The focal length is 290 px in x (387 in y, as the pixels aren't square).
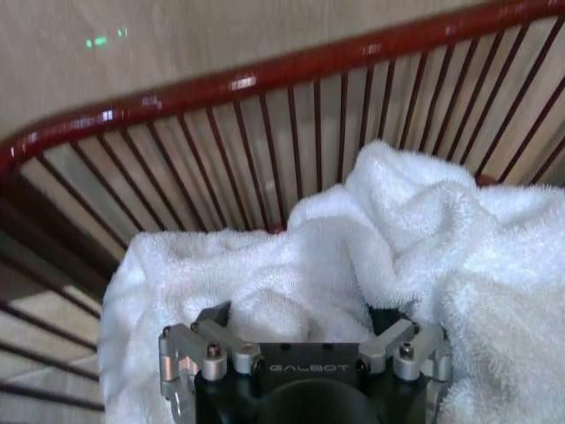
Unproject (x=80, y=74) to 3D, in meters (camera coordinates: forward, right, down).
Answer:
(0.190, -0.138, -0.070)

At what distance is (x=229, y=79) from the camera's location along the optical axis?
0.644 feet

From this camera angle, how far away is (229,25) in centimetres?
19.6

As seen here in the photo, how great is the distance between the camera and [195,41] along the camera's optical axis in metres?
0.20

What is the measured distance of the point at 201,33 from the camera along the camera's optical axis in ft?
0.64

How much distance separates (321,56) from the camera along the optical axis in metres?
0.19

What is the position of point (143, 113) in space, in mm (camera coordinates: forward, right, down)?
(192, -96, -51)

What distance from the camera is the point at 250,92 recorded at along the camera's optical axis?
19.8cm

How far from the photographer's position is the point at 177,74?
20.5 centimetres

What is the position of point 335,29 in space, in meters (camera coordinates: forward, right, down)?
(0.206, 0.036, -0.100)

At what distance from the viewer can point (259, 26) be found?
0.652 feet

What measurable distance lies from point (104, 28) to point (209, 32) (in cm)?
6.5

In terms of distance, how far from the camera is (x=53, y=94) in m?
0.19
